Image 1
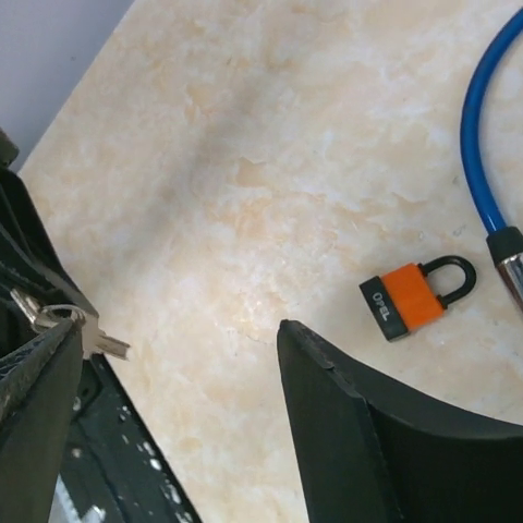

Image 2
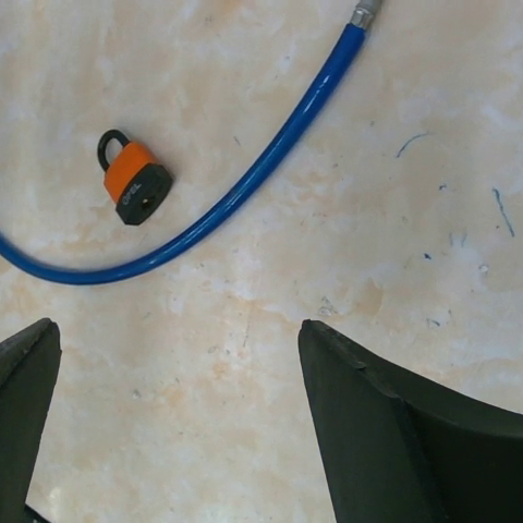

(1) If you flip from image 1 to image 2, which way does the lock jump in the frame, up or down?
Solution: up
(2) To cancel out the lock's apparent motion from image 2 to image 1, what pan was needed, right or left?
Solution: right
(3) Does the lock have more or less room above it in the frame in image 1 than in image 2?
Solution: more
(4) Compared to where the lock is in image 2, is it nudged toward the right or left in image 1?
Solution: right
